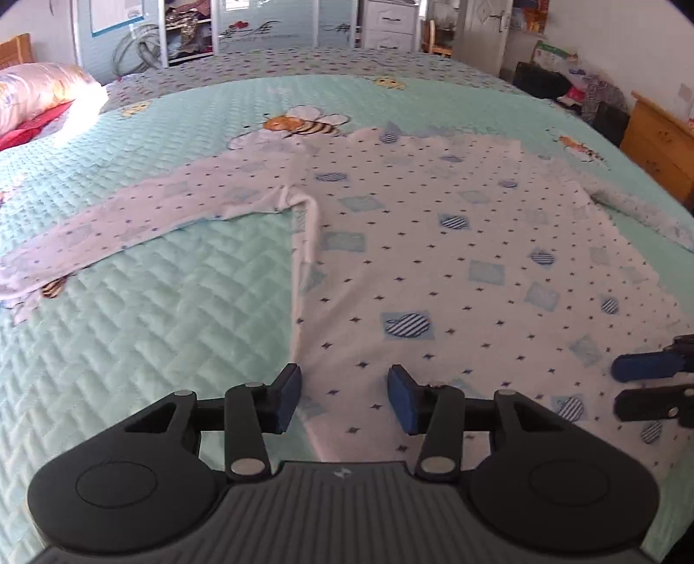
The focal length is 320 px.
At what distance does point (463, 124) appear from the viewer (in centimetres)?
45.5

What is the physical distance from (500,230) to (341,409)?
20.0 centimetres

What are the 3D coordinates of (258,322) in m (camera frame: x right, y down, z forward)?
(-0.047, 0.016, 0.179)

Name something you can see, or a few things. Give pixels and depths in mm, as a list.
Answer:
- quilted green bedspread [130,326]: 171 mm
- white patterned shirt [434,243]: 229 mm

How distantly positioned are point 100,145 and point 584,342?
0.685 metres

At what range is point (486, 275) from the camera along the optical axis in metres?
0.210

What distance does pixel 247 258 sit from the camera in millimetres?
213

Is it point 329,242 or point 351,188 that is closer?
point 329,242

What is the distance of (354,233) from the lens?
23.1cm

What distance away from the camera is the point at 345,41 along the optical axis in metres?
1.787

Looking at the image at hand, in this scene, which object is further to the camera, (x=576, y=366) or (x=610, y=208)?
(x=610, y=208)

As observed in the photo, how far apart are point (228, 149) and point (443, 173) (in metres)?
0.244

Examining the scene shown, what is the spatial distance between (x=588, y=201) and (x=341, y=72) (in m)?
0.722

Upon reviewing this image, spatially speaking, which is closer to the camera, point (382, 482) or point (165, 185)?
point (382, 482)

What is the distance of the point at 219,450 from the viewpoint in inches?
5.06

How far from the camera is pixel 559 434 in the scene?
6.2 cm

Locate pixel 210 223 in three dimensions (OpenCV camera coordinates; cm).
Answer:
(-10.5, -5.6, 23.9)

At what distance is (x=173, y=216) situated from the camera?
24.2 centimetres
